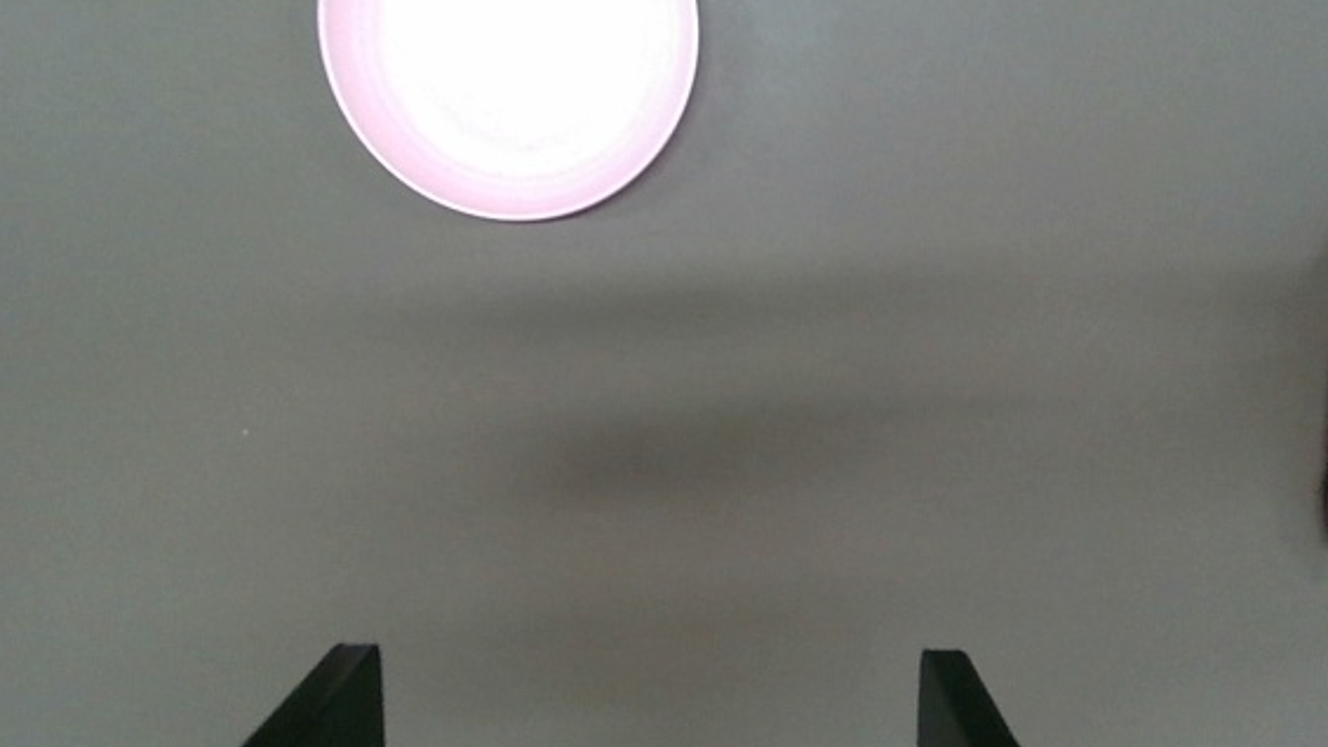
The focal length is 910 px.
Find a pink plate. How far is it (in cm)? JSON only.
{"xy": [508, 19], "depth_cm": 48.7}
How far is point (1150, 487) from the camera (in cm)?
56.2
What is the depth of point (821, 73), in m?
0.503
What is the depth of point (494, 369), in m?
0.535
